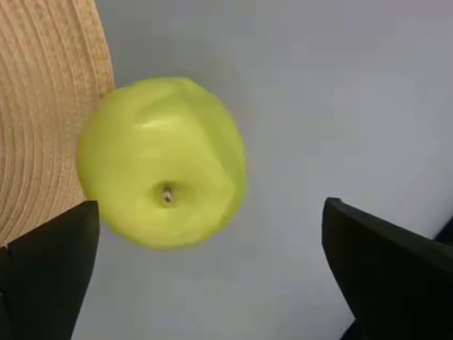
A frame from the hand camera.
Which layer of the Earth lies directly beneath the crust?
The mantle

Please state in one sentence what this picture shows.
The picture shows a yellow-green, apple-like object on a grey surface beside the edge of a ridged tan item, with dark gripper fingers at the lower left and right.

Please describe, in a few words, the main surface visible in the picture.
A smooth, plain grey surface

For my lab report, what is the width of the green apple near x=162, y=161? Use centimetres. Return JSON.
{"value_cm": 6.9}

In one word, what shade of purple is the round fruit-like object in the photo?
Yellow-green

